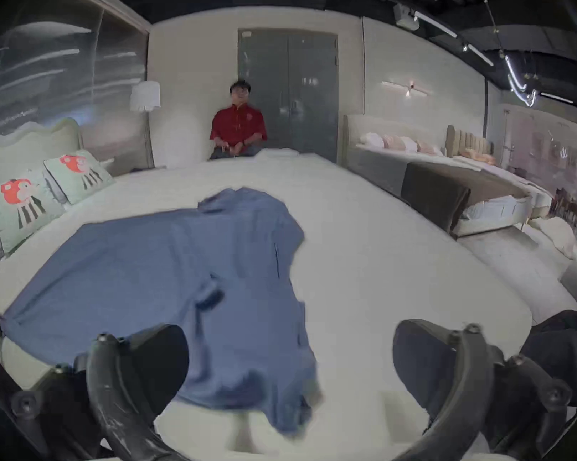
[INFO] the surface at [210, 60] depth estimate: 202.1 cm
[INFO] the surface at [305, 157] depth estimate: 122.7 cm
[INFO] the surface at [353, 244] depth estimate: 35.4 cm
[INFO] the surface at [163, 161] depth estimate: 246.2 cm
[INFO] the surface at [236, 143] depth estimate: 162.9 cm
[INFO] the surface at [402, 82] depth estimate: 241.8 cm
